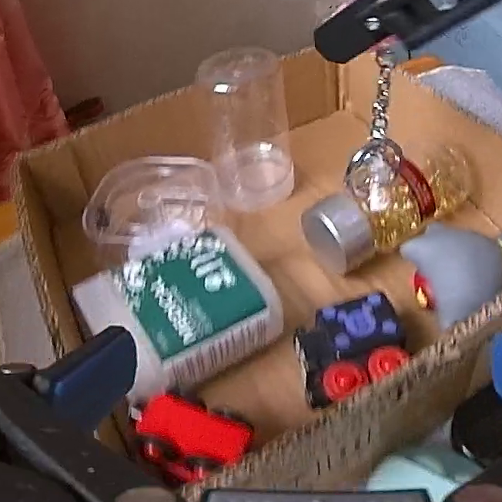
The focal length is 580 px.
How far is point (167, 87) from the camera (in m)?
1.13
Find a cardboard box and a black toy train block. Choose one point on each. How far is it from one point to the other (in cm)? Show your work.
Cardboard box: pixel (310, 450), depth ~ 18.9 cm
Black toy train block: pixel (353, 346), depth ~ 25.0 cm
Difference across the image ~ 2.9 cm
Depth difference = 25.0 - 18.9 = 6.1 cm
Distance = sqrt(difference across the image**2 + depth difference**2) = sqrt(2.9**2 + 6.1**2) = 6.8 cm
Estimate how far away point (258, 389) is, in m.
0.26
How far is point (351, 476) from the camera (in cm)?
23.0
